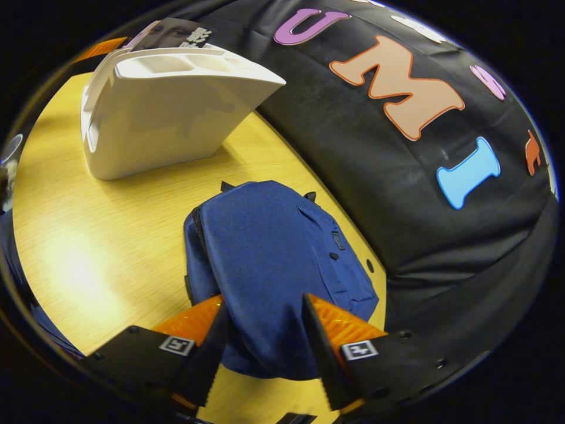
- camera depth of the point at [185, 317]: 87 mm
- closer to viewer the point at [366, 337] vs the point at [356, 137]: the point at [366, 337]
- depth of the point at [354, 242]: 593 mm
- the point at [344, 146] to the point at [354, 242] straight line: 385 mm
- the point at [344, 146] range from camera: 607 mm
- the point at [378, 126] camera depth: 512 mm
